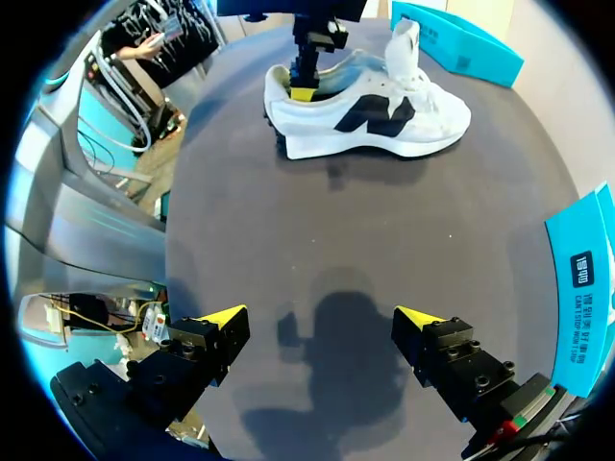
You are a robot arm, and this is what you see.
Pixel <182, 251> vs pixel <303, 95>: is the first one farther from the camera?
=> yes
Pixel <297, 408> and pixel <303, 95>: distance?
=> 14.2 inches
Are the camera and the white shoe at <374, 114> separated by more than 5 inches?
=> yes
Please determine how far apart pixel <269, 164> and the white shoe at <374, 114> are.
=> 6.1 inches
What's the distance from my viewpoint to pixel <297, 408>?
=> 7.0 inches
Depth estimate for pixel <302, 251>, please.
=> 9.0 inches
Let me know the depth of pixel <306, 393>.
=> 7.3 inches
